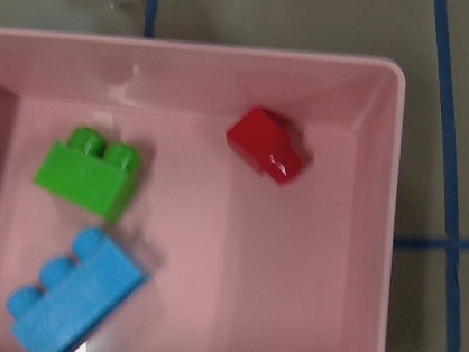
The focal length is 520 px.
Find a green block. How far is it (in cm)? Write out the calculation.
Position in the image: (88, 172)
Opposite edges: (51, 149), (133, 191)
Apparent size = √((133 − 51)² + (191 − 149)²) = 92 px
Real size ≈ 6.9 cm
Distance = focal length × real size / apparent size = 520 × 6.9 / 92 = 39.0 cm
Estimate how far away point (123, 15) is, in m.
0.446
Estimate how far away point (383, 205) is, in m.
0.314
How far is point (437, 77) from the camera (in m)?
0.417
